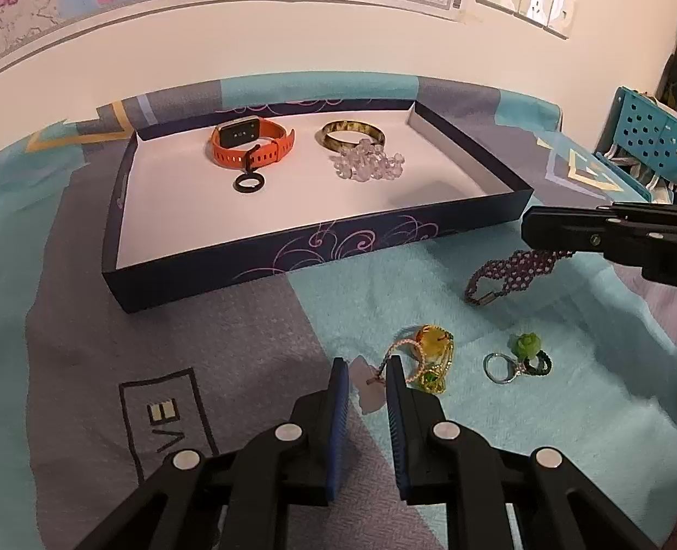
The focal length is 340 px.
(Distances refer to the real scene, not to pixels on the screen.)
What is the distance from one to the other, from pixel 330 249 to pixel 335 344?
5.5cm

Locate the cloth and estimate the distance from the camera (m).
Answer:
(198, 323), 0.159 m

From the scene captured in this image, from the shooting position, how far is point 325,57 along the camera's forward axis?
0.34 m

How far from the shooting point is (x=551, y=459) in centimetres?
5.8

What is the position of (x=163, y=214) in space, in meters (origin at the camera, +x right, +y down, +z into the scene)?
(-0.123, -0.043, 0.210)

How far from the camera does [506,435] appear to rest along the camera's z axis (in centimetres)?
13.0

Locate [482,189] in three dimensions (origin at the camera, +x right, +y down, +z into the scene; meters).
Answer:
(0.129, -0.078, 0.276)

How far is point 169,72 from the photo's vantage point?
0.28 meters

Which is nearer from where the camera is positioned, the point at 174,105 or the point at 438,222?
the point at 438,222

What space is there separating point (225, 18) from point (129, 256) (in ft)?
0.89

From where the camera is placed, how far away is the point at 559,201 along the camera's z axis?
0.29m

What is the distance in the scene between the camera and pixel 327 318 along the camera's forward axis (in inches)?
6.67

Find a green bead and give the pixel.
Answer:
(528, 346)

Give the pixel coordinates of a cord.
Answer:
(417, 346)

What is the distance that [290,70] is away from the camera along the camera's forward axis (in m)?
0.34

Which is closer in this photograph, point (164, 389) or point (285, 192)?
point (164, 389)

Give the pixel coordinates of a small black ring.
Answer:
(249,183)

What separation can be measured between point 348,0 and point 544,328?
390mm

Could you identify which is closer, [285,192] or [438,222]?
[438,222]

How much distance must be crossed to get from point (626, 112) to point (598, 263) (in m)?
0.75

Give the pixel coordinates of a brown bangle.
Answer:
[351, 133]

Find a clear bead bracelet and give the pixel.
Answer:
(369, 168)

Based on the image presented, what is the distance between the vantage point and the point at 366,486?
0.11 m
